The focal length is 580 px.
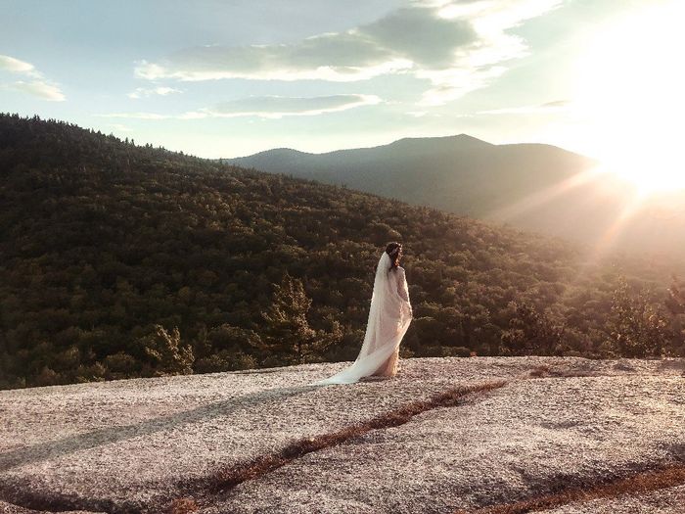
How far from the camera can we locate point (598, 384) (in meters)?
8.94

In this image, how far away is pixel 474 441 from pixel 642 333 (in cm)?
1075

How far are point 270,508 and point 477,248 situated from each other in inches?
1370

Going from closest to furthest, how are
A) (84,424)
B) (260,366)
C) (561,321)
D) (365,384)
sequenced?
(84,424) < (365,384) < (260,366) < (561,321)

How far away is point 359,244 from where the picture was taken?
3609 cm

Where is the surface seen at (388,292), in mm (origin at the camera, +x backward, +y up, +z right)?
(-10359, -632, 817)

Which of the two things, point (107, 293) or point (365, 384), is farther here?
point (107, 293)

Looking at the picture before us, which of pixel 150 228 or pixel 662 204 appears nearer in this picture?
pixel 662 204

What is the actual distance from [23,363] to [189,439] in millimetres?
16169

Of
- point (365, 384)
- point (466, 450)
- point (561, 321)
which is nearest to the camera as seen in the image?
point (466, 450)

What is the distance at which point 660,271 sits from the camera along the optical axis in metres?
37.5

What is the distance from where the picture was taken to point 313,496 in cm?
524

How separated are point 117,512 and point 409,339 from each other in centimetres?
1819

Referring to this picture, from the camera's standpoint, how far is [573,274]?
34.5 metres

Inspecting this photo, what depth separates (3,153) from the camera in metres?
51.9

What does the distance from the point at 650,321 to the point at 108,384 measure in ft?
43.9

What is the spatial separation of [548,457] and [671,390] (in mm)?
3729

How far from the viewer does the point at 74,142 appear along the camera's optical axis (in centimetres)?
5756

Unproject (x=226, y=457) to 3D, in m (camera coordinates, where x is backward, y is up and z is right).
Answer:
(-6.34, -2.20, -1.27)

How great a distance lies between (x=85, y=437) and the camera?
735cm

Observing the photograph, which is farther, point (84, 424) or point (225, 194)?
point (225, 194)

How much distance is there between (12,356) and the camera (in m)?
20.6

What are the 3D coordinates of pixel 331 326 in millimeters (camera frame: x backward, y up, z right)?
(-23891, -2876, -466)
